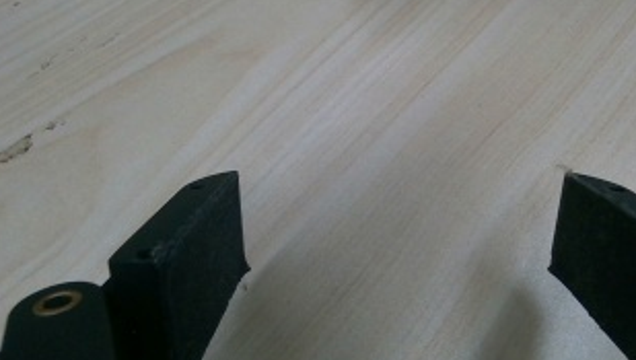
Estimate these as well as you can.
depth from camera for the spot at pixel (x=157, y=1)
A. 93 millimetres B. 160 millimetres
B. 160 millimetres
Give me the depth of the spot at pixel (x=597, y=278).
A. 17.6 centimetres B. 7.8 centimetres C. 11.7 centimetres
B. 7.8 centimetres
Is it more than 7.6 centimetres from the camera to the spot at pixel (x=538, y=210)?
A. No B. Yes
B. Yes
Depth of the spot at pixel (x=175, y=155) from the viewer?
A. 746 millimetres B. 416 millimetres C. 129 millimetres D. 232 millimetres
C. 129 millimetres
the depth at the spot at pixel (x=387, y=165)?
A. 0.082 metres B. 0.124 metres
B. 0.124 metres
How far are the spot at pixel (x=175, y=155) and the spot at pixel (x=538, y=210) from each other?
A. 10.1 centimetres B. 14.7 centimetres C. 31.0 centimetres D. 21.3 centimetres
A. 10.1 centimetres
